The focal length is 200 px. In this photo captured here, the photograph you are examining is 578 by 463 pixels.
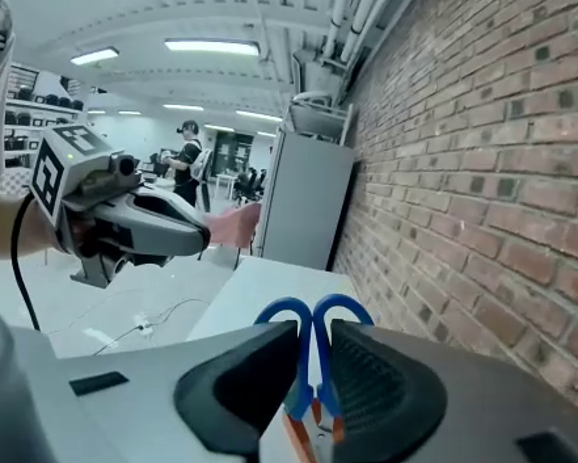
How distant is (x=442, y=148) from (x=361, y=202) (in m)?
0.70

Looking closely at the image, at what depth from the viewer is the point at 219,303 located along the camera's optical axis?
69.7 cm

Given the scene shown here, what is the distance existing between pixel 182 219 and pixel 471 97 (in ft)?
2.26

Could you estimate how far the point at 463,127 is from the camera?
36.9cm

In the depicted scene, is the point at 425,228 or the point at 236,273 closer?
the point at 425,228

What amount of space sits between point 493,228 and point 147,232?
535 millimetres

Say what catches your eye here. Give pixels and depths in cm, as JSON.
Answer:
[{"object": "grey cabinet", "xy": [302, 198], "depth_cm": 133.2}]

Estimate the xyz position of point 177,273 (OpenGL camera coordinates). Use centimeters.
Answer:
(-128.9, -48.4, -216.0)

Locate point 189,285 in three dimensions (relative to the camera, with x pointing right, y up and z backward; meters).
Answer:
(-1.066, -0.571, -2.008)

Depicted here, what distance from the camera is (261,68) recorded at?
2764mm

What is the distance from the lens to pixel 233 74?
3077 mm

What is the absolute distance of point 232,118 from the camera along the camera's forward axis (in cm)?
399.8

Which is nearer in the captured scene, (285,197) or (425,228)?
(425,228)

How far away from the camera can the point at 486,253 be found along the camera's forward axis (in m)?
0.28

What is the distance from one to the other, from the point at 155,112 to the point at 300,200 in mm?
5408

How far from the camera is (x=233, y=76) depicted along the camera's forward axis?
122.99 inches

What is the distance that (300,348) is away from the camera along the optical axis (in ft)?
0.34

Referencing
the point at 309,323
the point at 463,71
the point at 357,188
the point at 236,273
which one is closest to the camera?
the point at 309,323
